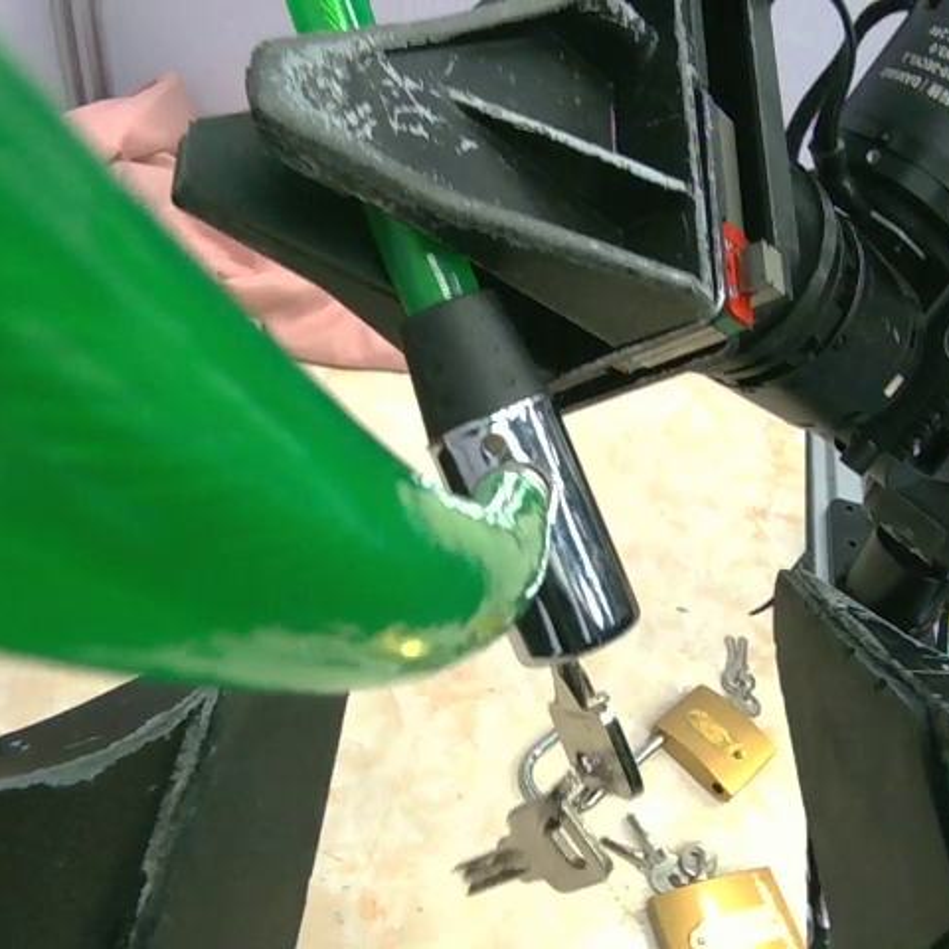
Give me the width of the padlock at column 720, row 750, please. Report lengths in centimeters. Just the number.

5.6

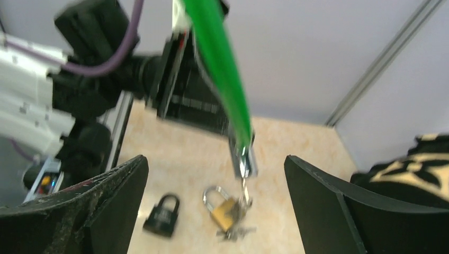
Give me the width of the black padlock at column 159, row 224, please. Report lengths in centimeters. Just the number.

5.1

